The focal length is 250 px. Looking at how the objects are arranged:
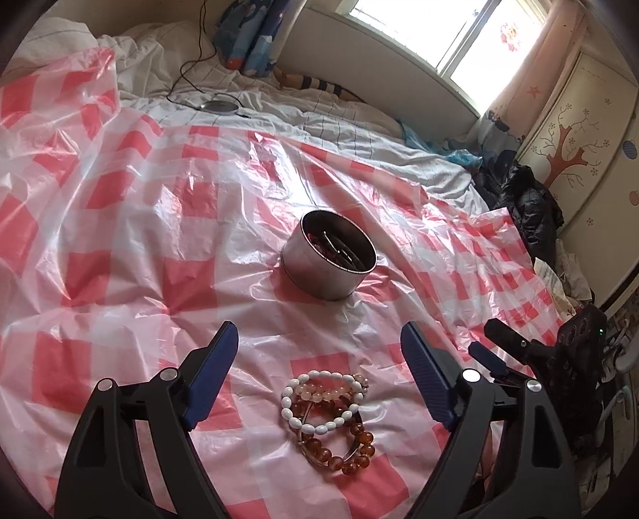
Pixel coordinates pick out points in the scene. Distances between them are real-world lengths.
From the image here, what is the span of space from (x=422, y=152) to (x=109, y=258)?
98.7 cm

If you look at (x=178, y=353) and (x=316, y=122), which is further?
(x=316, y=122)

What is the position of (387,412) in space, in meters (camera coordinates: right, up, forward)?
(0.066, -0.142, 0.192)

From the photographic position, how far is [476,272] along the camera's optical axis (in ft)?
1.50

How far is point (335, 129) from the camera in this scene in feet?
2.24

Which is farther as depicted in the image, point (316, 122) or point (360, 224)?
point (316, 122)

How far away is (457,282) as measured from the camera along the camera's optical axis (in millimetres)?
396

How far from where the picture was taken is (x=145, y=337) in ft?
0.49

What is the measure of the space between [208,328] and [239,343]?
0.03 meters

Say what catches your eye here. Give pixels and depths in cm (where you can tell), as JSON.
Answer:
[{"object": "steel tin", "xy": [330, 260]}, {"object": "checked plastic sheet", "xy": [120, 224], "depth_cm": 18.2}, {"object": "white bead bracelet", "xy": [320, 403]}]

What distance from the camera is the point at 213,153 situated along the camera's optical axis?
1.081ft

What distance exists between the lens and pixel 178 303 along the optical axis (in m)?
0.20

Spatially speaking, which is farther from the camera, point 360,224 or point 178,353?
point 360,224

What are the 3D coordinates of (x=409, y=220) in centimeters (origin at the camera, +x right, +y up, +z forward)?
(19.7, 8.4, 49.6)

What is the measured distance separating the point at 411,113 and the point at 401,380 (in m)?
1.26

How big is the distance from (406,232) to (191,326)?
1.273 feet

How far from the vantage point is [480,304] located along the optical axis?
0.40m

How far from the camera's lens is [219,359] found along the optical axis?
0.09 metres
